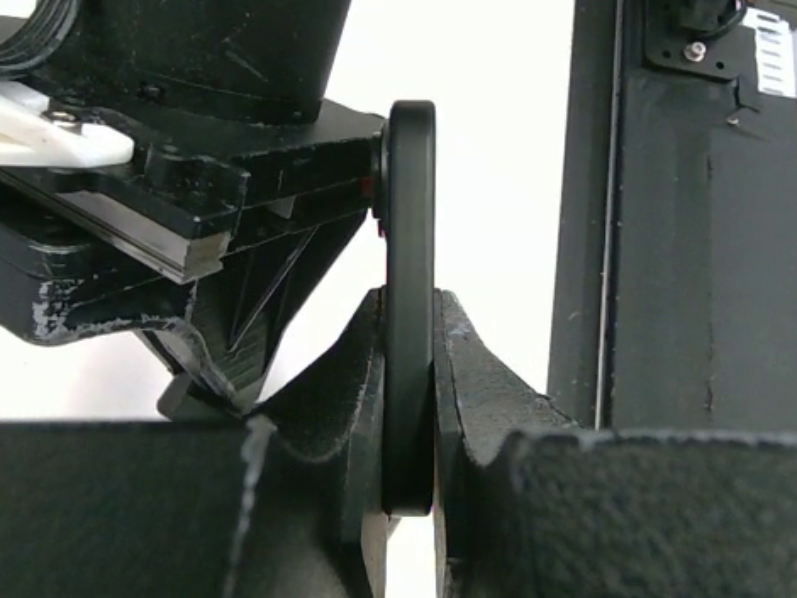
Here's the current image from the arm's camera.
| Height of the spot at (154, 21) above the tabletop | 28.0 centimeters. |
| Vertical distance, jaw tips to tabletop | 23.3 centimeters. |
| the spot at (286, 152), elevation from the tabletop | 27.3 centimeters. |
